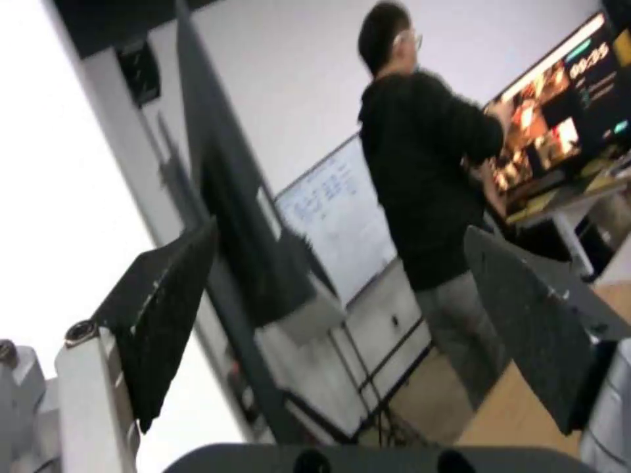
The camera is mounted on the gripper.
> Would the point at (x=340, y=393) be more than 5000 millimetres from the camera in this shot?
no
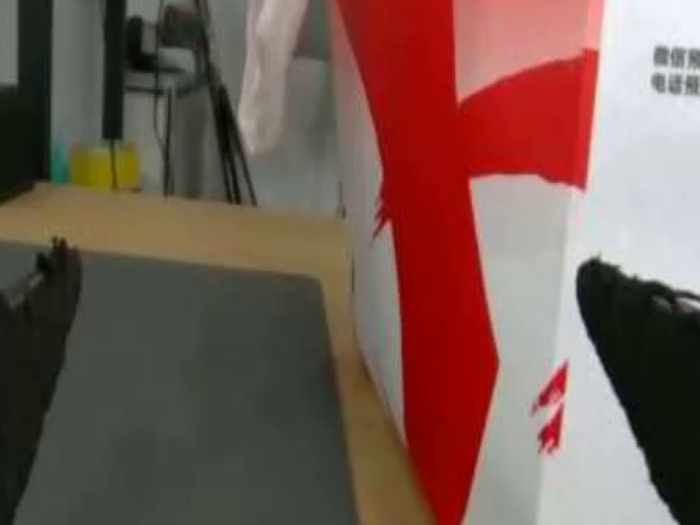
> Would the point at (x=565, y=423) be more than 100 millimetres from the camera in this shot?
yes
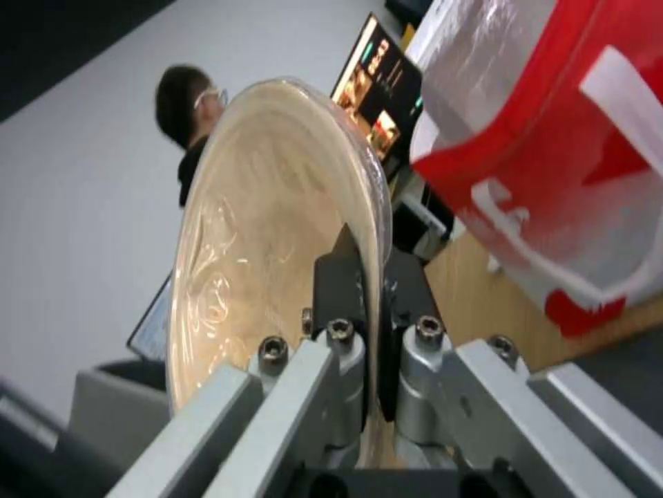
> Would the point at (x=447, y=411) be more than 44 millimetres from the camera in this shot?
yes
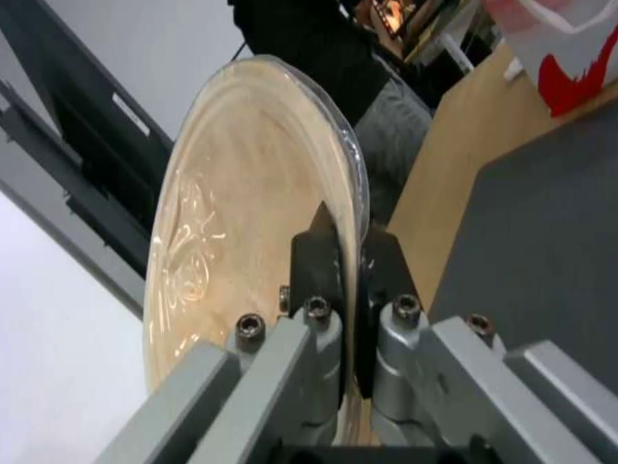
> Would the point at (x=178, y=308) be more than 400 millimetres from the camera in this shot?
no
